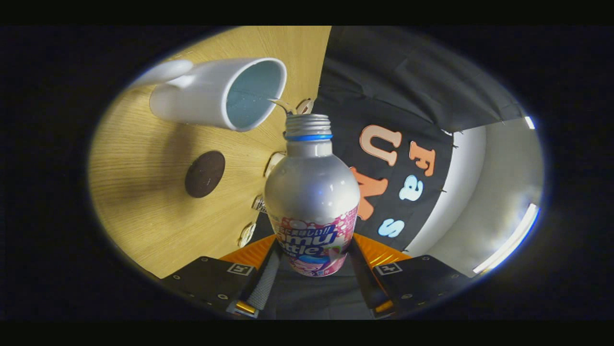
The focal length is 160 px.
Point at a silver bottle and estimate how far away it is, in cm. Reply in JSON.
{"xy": [312, 192], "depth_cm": 8.6}
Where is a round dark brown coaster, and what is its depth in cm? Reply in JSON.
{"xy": [205, 174], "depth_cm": 21.7}
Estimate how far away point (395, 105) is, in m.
0.690
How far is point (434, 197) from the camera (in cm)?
82.2
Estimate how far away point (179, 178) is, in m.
0.156
